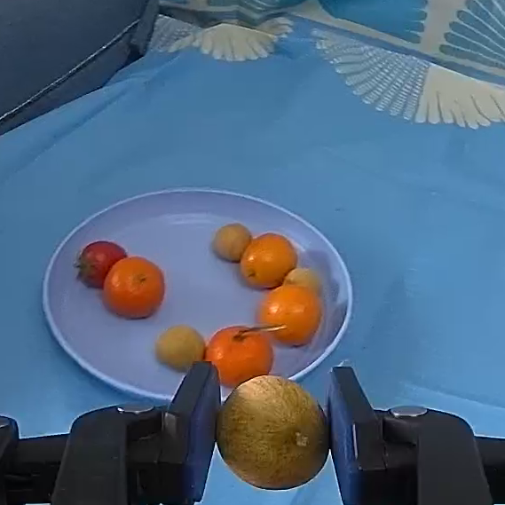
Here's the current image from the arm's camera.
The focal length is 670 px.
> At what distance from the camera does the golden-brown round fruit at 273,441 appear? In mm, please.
123 millimeters.
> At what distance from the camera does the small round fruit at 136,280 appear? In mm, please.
404 millimeters.
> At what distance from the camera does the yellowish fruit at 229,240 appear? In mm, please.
461 millimeters.
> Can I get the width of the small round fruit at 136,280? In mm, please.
39 millimeters.
